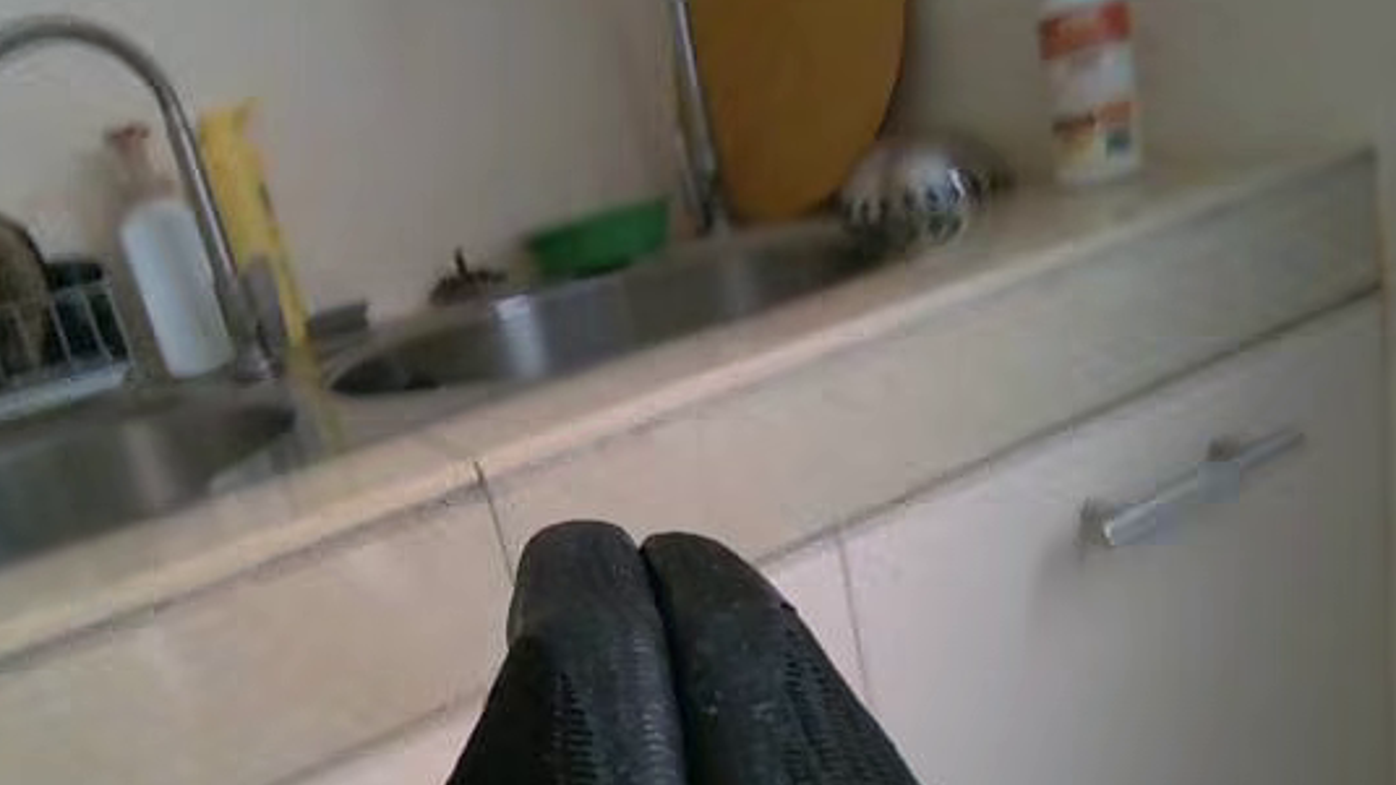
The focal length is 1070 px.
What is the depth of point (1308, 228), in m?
0.54
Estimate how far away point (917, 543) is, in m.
0.45
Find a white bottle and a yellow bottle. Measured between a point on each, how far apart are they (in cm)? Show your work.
White bottle: at (163, 241), depth ≈ 76.8 cm
Yellow bottle: at (233, 160), depth ≈ 80.3 cm
Offset across the image ≈ 7.9 cm
Depth offset = 80.3 − 76.8 = 3.5 cm
Total distance = √(offset across the image² + depth offset²) = √(7.9² + 3.5²) = 8.6 cm
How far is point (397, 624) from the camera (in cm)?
35.4
